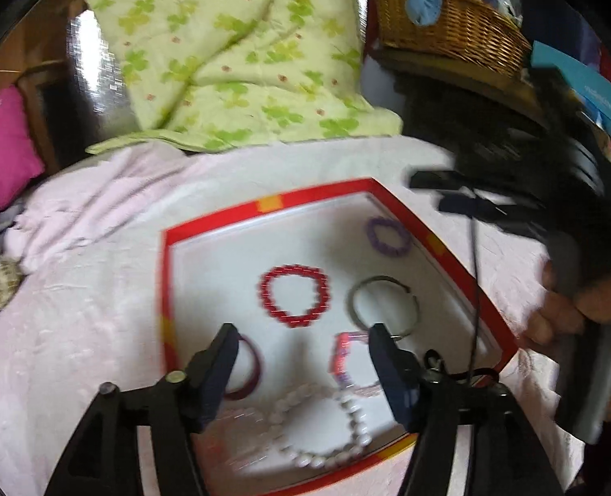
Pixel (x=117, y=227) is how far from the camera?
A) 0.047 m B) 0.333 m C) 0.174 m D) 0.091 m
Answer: B) 0.333 m
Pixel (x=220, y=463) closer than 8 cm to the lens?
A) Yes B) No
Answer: B) No
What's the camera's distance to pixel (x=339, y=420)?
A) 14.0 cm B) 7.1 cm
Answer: A) 14.0 cm
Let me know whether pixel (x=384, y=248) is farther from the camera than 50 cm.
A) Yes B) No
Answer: B) No
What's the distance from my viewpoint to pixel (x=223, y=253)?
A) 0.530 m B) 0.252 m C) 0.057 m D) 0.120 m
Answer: B) 0.252 m
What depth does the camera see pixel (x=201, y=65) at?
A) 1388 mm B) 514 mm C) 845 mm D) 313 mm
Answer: B) 514 mm
